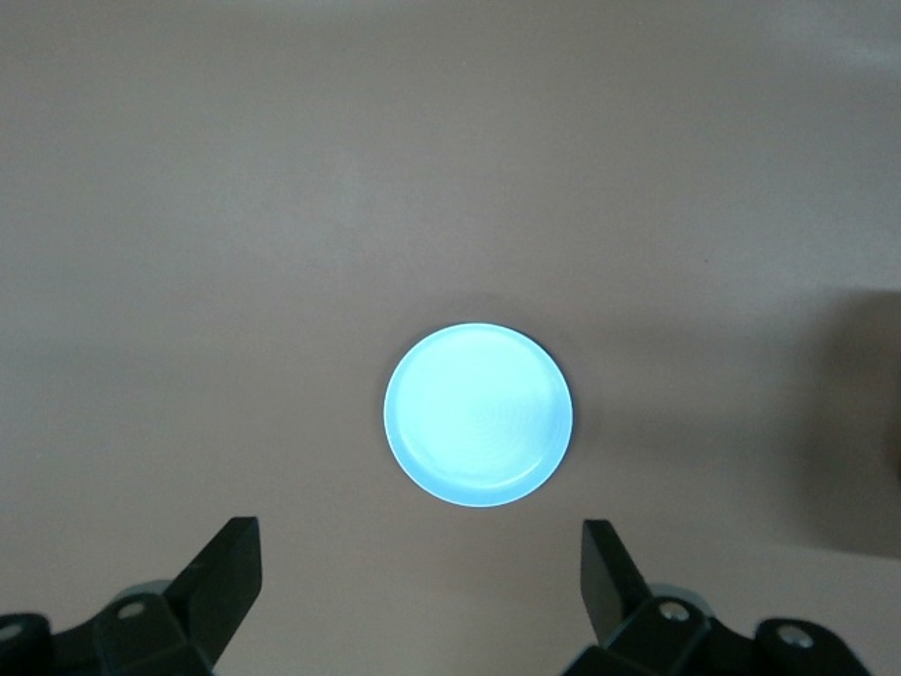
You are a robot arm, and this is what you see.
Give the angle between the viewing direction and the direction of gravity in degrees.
9
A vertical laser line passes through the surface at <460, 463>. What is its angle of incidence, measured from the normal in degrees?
2
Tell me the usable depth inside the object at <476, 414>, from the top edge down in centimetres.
1.1
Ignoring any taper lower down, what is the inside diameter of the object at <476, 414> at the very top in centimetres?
17.3
